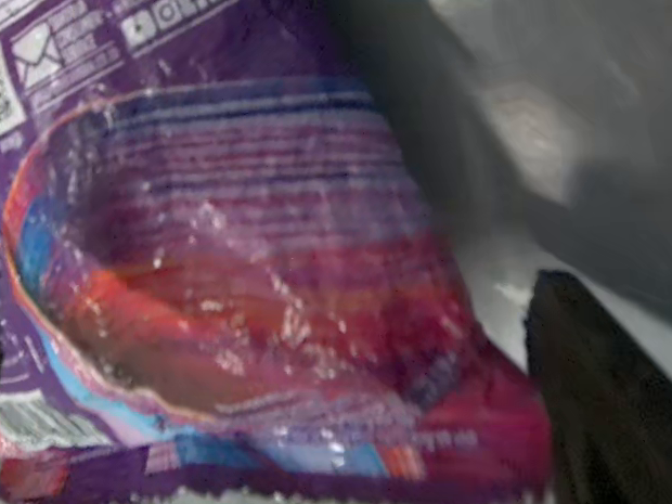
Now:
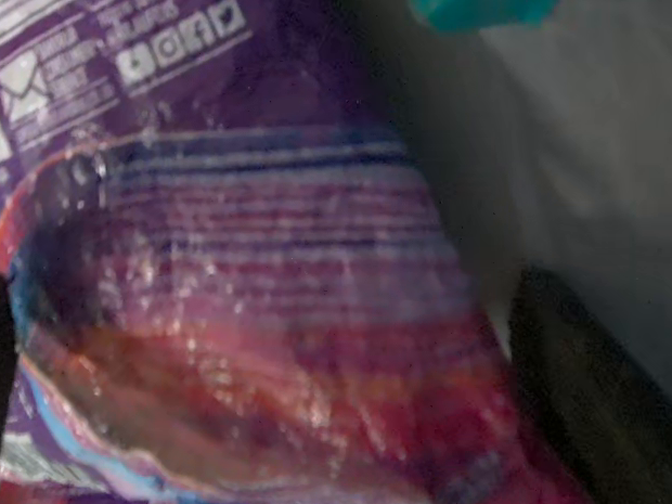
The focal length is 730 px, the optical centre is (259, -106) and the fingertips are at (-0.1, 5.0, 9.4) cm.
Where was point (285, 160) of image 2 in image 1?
[269, 106]
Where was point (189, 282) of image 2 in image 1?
[186, 218]
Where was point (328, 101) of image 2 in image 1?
[306, 55]
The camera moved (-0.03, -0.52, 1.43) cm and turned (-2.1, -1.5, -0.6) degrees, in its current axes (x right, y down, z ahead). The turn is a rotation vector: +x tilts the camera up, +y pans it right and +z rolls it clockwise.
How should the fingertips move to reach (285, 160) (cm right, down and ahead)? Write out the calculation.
In image 1: (269, 106)
Lens distortion: small
Corrected for the turn = (269, 106) rotated by (2.1, 1.5, 0.6) degrees = (286, 78)
Parallax in y = 78 - 160 = -82 px
Pixels from centre = 78 - (-106) = 184 px
Depth = (focal length * move down - pixels from centre * move ahead) / parallax = (730 * (-0.52) - 184 * 1.43) / (-82) = (-379.6 - 263.12) / (-82) = -642.72 / (-82) = 7.8 cm
Right of the camera: about 0.3 cm
Down from the camera: about 2.7 cm
Offset = (right, down, depth) - fingertips = (0.3, 2.7, 7.8) - (-0.1, 5.0, 9.4) = (0.4, -2.3, -1.6) cm
Between the fingers? no
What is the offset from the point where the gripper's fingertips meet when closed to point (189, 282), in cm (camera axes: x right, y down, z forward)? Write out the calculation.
In image 1: (186, 218)
Lens distortion: small
Corrected for the turn = (186, 218) rotated by (2.1, 1.5, 0.6) degrees = (203, 185)
Parallax in y = 185 - 282 = -97 px
Pixels from centre = 185 - (-106) = 291 px
Depth = (focal length * move down - pixels from centre * move ahead) / parallax = (730 * (-0.52) - 291 * 1.43) / (-97) = (-379.6 - 416.13) / (-97) = -795.73 / (-97) = 8.2 cm
Right of the camera: about -0.8 cm
Down from the camera: about 4.1 cm
Offset = (right, down, depth) - fingertips = (-0.8, 4.1, 8.2) - (-0.1, 5.0, 9.4) = (-0.7, -0.9, -1.2) cm
Between the fingers? maybe
